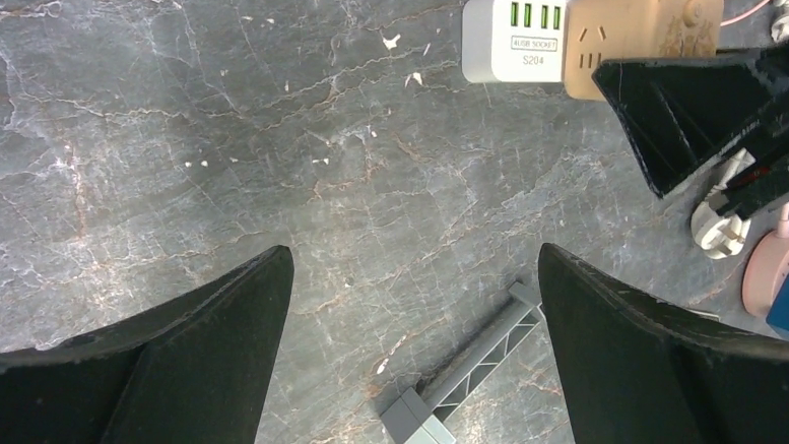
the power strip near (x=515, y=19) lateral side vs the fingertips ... Right
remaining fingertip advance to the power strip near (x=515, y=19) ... 0.150 m
